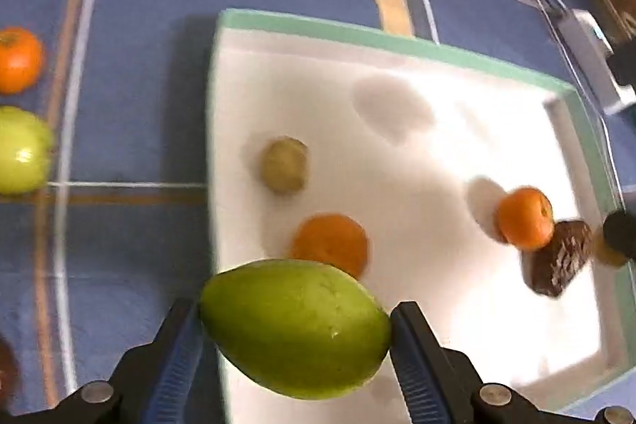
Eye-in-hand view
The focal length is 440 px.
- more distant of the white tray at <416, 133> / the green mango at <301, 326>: the white tray
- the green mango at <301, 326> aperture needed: 0.050 m
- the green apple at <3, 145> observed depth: 0.155 m
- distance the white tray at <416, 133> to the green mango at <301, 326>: 0.187 m
